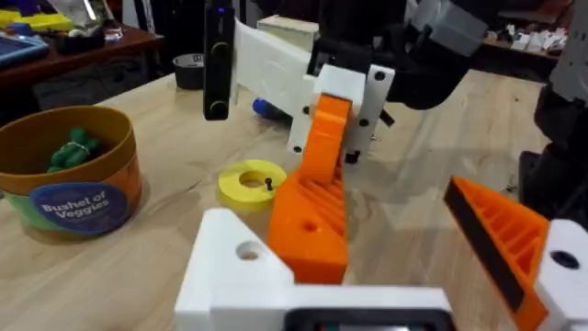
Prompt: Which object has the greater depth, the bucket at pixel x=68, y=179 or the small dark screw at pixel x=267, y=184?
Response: The small dark screw lies farther out.

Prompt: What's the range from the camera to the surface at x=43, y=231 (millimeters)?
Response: I'd say 368 mm.

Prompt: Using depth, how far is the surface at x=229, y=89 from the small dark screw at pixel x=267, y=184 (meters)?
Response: 0.13 m

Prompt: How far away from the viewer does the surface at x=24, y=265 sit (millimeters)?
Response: The camera is 331 mm from the surface at x=24, y=265.

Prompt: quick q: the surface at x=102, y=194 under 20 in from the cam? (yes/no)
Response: Yes

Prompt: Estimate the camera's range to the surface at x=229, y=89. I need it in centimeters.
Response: Depth: 34 cm.

